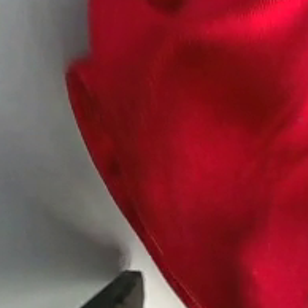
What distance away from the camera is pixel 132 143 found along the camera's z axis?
5.01 inches

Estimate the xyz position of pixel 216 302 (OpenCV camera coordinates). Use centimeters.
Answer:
(1.7, 4.0, 16.5)

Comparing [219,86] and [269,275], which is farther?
[269,275]

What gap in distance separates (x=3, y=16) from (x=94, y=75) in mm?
20

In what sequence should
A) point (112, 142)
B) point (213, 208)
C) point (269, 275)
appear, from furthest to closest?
point (269, 275), point (213, 208), point (112, 142)

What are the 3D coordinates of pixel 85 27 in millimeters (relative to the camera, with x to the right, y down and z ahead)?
(-12, -22, 115)

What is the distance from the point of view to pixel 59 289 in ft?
0.467

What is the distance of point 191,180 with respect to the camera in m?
0.143

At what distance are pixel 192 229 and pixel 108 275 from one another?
23 mm

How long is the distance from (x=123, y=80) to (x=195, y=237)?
4.9 cm

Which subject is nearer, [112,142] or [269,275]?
[112,142]

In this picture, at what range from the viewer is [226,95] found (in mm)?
137

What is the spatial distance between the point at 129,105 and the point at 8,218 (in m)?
0.032

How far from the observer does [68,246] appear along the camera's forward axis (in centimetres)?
13.8

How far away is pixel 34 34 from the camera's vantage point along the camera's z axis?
0.109 meters

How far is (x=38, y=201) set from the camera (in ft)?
0.415

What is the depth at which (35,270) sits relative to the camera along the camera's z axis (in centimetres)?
13.4

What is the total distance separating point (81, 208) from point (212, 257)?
1.63 inches

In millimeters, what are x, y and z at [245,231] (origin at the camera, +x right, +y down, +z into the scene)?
(25, 21, 165)

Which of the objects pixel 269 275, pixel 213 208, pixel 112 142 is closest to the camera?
pixel 112 142

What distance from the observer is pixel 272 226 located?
0.174 metres
